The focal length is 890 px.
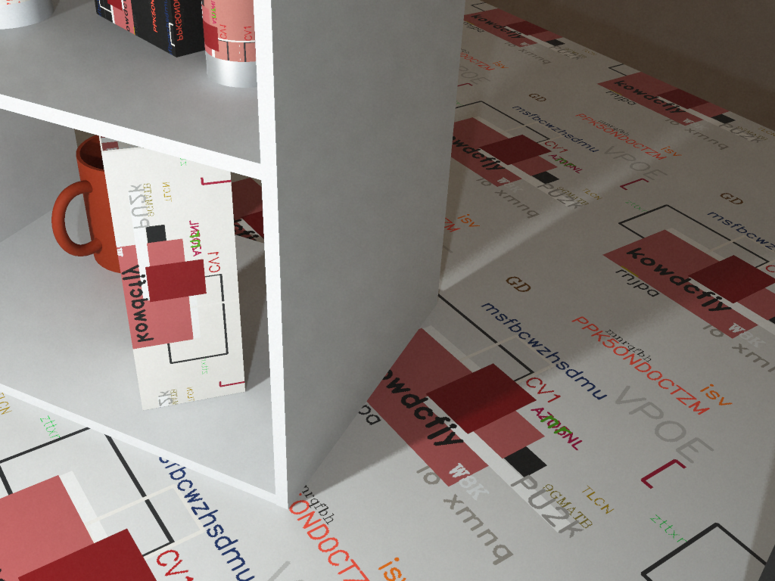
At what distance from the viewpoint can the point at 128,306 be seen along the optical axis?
1.861 feet

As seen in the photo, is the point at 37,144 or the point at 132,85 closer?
the point at 132,85

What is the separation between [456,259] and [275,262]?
37.1 centimetres

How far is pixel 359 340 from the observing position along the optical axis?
599 mm

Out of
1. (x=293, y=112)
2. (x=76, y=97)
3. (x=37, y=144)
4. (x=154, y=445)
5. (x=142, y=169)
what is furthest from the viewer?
(x=37, y=144)

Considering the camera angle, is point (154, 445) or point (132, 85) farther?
point (154, 445)

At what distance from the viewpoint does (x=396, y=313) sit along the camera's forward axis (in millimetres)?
656

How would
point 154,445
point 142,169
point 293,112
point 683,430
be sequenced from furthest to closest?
point 683,430
point 154,445
point 142,169
point 293,112

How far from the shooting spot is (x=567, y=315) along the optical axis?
0.75m

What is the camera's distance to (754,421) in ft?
2.13

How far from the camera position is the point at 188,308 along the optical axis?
582 millimetres

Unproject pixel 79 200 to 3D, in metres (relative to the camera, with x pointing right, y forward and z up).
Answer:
(-0.294, 0.848, 0.086)

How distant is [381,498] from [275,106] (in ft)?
0.92

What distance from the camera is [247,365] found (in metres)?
0.66

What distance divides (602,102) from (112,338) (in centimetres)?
69.8

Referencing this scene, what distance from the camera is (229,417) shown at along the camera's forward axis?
61.7cm

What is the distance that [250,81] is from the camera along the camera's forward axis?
49.9 centimetres

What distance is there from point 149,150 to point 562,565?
1.139 feet

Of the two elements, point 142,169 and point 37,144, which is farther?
point 37,144

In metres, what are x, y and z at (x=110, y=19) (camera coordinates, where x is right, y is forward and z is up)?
(-0.178, 0.575, 0.175)

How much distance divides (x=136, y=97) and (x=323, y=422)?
0.23 meters

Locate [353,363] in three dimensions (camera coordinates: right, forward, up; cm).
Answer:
(-2.3, 60.2, -4.9)

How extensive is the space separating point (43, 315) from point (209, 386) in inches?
6.76
